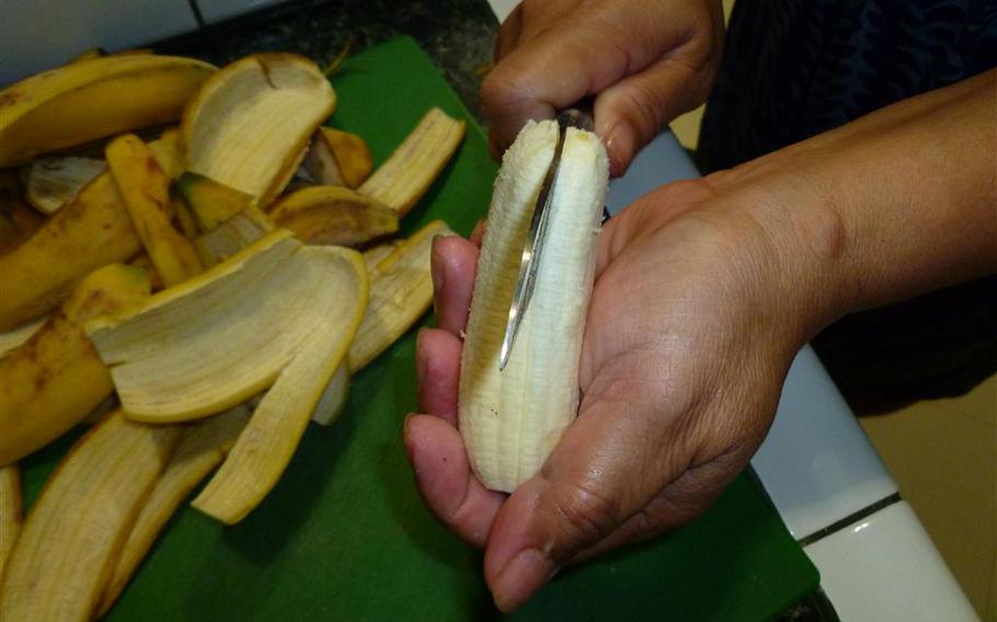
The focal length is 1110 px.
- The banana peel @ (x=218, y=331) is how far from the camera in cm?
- About 41.8 centimeters from the camera.
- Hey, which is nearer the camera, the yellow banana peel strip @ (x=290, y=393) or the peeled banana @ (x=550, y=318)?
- The closer one is the peeled banana.
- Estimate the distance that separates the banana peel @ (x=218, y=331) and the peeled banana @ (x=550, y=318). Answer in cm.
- That's roughly 13.8 centimeters.
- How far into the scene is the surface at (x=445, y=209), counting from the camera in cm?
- The camera is 50.3 centimeters from the surface at (x=445, y=209).
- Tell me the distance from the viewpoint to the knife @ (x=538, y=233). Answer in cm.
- It's 32.8 centimeters away.
